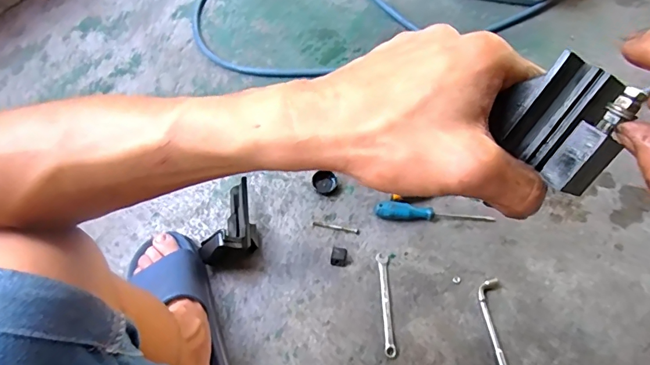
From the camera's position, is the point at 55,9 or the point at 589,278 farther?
the point at 55,9

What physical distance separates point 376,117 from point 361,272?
1.740 ft

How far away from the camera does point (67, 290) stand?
0.22 meters

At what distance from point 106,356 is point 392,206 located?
54.0 cm

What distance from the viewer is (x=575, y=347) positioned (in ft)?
2.08

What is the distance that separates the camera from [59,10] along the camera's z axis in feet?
3.69

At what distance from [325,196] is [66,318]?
55.8 centimetres

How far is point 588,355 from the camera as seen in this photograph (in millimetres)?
627

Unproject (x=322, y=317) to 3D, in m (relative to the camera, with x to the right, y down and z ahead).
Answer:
(-0.004, 0.206, 0.661)

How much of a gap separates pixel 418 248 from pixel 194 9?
0.77 m

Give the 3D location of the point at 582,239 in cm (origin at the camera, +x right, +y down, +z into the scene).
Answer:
(41.6, 9.2, 70.3)

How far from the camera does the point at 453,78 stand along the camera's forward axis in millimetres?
191

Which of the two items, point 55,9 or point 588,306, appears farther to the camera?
point 55,9

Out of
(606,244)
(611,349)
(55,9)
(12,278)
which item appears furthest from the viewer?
(55,9)

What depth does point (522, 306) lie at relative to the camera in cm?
66.0

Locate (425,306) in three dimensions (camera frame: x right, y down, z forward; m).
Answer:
(0.155, 0.191, 0.667)

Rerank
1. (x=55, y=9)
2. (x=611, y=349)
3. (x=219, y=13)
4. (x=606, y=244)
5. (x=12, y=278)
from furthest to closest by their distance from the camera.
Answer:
(x=55, y=9), (x=219, y=13), (x=606, y=244), (x=611, y=349), (x=12, y=278)

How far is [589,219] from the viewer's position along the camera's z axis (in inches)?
28.20

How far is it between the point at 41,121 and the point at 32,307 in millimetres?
91

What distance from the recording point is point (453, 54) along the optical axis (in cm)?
19.5

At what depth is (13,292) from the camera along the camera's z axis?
0.20 meters

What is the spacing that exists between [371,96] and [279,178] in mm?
592

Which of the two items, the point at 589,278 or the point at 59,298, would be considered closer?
the point at 59,298
